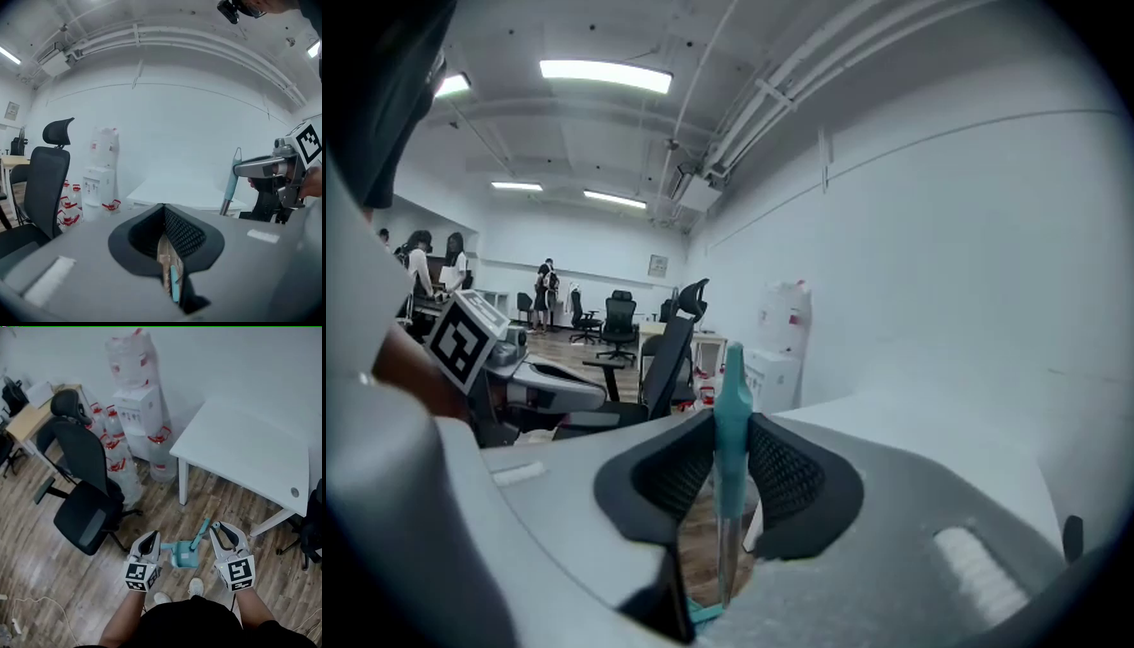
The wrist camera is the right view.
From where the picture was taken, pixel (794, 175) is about 143 centimeters away.
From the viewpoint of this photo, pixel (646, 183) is 314 centimeters away.
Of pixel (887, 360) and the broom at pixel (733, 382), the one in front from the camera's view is the broom at pixel (733, 382).
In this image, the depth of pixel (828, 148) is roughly 109 centimeters.
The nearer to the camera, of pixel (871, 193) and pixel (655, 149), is pixel (871, 193).
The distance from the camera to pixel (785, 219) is 152 centimeters.
